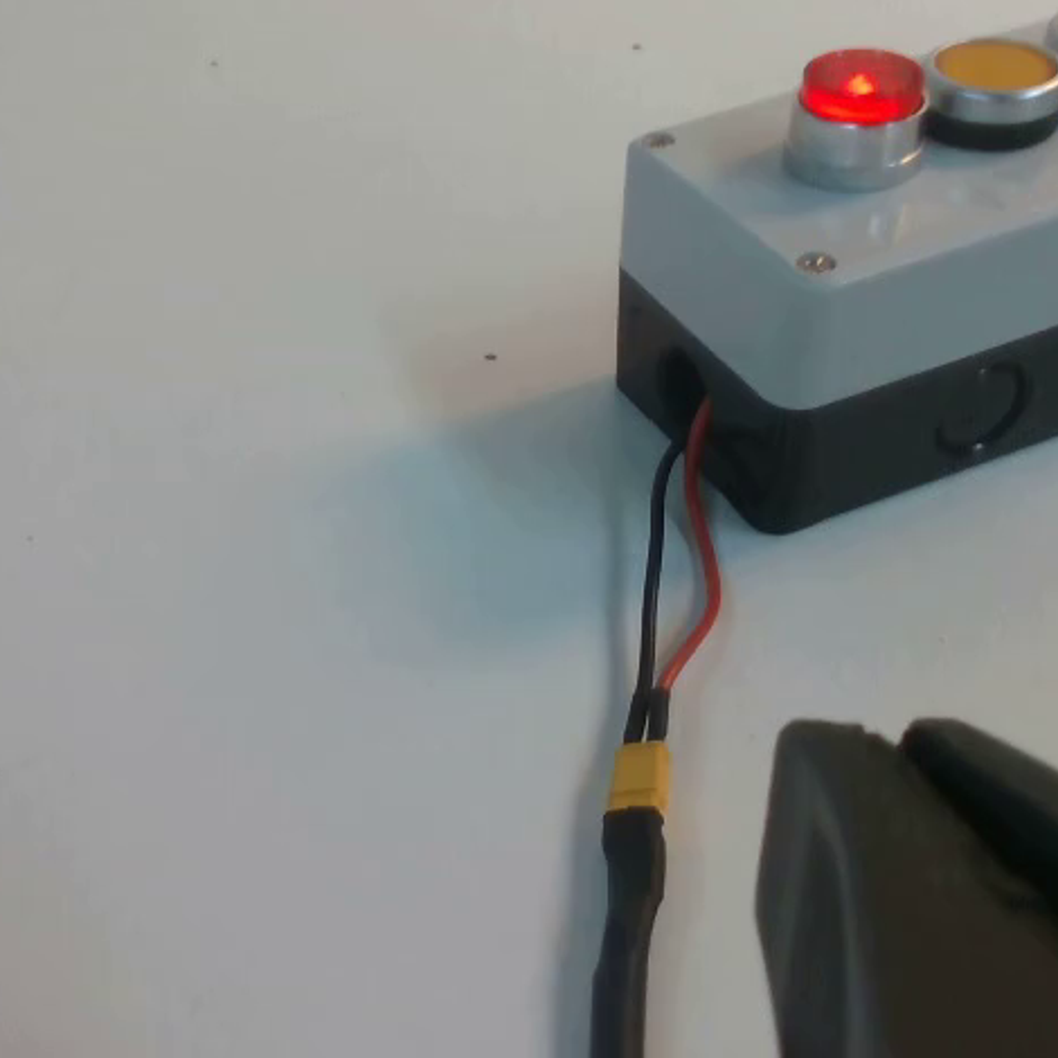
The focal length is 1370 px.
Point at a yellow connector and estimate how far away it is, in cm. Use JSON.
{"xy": [644, 764], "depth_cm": 26.0}
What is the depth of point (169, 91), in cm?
51.8
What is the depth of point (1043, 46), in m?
0.292
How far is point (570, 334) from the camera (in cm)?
37.3
